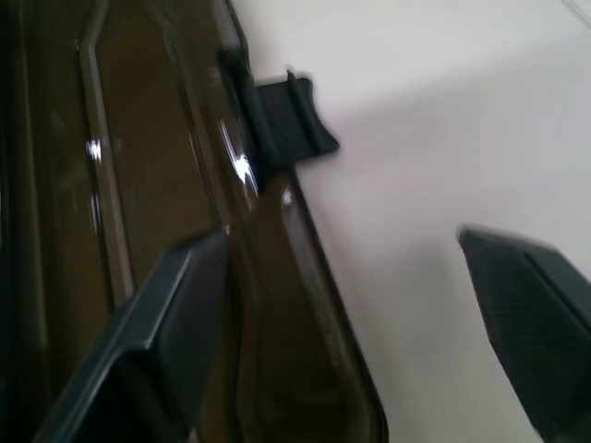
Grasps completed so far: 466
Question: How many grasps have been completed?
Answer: So far, 466 grasps have been completed.

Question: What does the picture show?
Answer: A close, blurry view of a shiny dark brown ridged object with a black clip-like part on its edge, lying on a white surface between two dark gripper fingers.

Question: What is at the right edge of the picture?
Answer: A dark gripper finger.

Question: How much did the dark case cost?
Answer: Can't tell from the photo.

Question: Please estimate how far the point at (166, 185) lies from the latch at (291, 115). Tell me briefly.
Answer: Best guess: 0.047 m.

